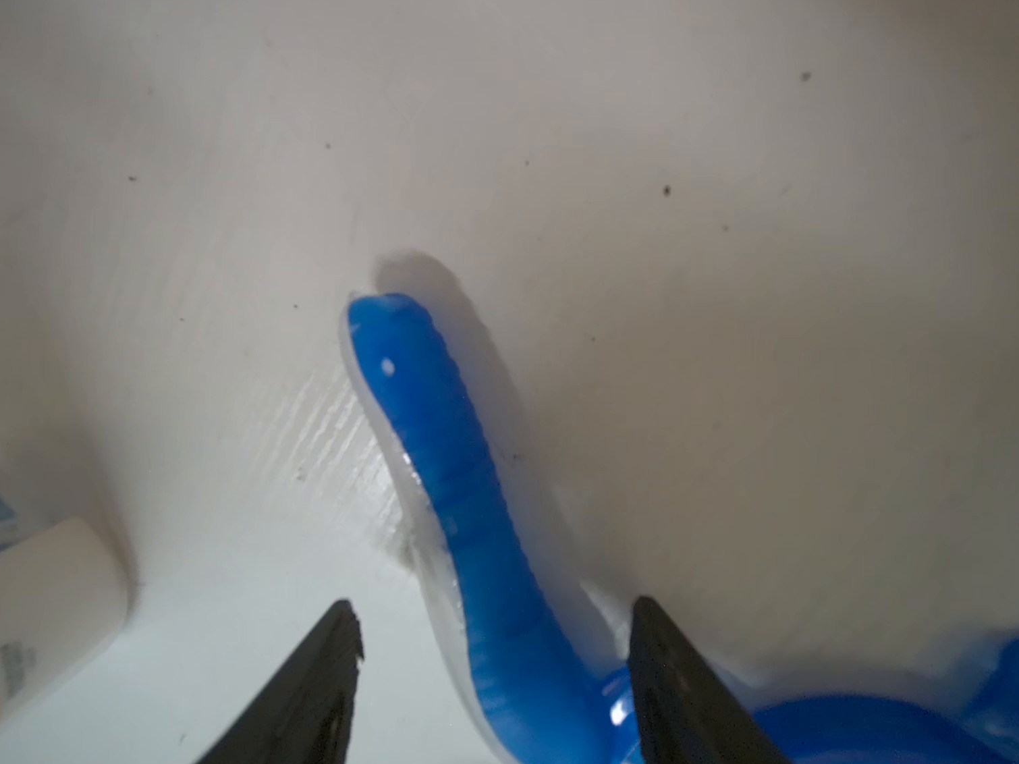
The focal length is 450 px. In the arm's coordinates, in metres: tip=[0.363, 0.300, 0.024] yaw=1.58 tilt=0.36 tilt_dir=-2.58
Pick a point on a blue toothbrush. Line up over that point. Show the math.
Blue toothbrush: pixel (443, 449)
Going straight down, the gripper lands at: (489, 626)
Offset right in the picture ≈ -0.008 m
Offset up in the picture ≈ 0.037 m
Picture right, in the arm's axes = (cos(yaw), sin(yaw)) = (cos(1.58), sin(1.58)) = (-0.009, 1.000)
Picture up, in the arm's axes = (-sin(yaw), cos(yaw)) = (-1.000, -0.009)
Move = offset right * picture right + offset up * picture up = -0.008 * (-0.009, 1.000) + 0.037 * (-1.000, -0.009) = (-0.037, -0.008) m
Goal = tip + move = (0.363, 0.300) + (-0.037, -0.008) = (0.326, 0.292) m
Length of the move = sqrt((-0.037)^2 + (-0.008)^2) = 0.038 m
Already lined up (within 0.02 m)? 0.038 >= 0.02, so no
